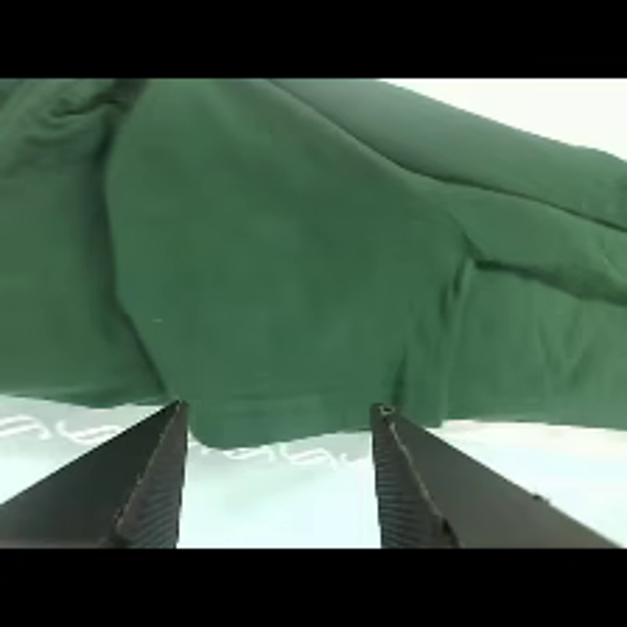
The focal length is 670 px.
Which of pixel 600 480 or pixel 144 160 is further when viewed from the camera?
pixel 600 480

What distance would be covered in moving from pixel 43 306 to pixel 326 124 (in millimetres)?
150

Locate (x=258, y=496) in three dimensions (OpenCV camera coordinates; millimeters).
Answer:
(-16, 81, 315)

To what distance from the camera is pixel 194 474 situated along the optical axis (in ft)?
0.98

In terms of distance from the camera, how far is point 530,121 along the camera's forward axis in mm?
380

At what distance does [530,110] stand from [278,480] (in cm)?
24.7

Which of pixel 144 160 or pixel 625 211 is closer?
pixel 144 160

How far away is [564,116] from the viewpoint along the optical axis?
390 mm

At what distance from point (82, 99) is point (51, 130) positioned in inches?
0.68

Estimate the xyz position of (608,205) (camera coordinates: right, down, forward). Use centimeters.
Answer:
(18.7, -7.0, 39.8)

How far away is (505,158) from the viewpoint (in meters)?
0.36

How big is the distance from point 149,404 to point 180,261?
62 mm

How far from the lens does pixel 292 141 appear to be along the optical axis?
30.4 cm

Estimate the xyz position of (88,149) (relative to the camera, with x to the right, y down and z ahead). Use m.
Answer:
(-0.081, -0.069, 0.266)

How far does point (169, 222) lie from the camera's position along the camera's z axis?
28.1 cm

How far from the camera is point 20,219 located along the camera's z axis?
0.26 m

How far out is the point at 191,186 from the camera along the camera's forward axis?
28.5 centimetres

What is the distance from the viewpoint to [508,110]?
14.64 inches

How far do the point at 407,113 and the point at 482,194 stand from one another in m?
0.06

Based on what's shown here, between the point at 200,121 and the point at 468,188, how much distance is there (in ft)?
0.48
